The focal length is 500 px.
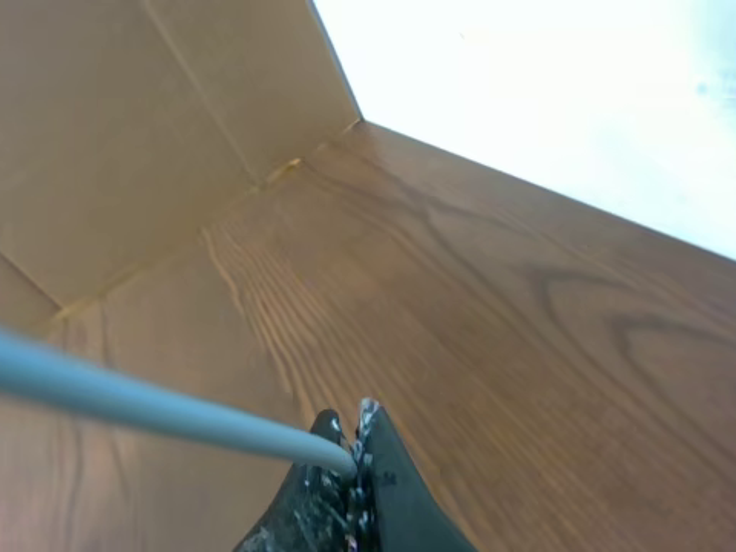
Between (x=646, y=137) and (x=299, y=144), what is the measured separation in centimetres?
56.8

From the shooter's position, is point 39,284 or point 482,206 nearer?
point 482,206

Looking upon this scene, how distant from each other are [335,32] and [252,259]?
373 millimetres

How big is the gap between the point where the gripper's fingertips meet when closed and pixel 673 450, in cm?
31.1

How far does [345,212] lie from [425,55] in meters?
0.219

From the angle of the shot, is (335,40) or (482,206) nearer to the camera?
(482,206)

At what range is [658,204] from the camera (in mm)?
435

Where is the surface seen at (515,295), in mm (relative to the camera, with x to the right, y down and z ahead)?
(134, 17, 461)

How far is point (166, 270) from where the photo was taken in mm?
764

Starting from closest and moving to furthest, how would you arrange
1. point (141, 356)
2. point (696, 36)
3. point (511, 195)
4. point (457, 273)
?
1. point (696, 36)
2. point (457, 273)
3. point (511, 195)
4. point (141, 356)

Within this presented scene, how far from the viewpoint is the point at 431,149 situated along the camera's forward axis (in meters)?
0.711

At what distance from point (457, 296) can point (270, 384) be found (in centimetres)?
20.6

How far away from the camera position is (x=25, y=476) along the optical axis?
0.543 metres

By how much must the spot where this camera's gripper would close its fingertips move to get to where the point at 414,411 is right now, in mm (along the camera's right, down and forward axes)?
(44, 77, 319)

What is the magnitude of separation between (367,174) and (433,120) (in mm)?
122

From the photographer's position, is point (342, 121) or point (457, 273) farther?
point (342, 121)

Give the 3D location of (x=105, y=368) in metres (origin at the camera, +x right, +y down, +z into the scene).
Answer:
(-0.348, 0.123, 0.636)

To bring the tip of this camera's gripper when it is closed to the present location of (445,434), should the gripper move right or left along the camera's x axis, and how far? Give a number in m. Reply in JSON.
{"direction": "right", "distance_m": 0.065}

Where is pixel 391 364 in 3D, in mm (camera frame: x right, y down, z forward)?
(21, 81, 459)

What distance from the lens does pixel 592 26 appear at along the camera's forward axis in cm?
37.9

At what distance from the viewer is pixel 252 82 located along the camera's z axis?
0.765m

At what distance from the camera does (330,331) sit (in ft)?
1.709

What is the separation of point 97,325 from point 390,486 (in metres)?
0.780

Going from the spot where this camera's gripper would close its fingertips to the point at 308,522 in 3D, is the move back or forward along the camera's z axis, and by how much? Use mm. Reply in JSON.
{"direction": "back", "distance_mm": 38}

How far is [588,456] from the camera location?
13.36 inches

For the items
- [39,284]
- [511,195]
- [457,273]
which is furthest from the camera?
[39,284]

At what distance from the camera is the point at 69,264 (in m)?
0.757
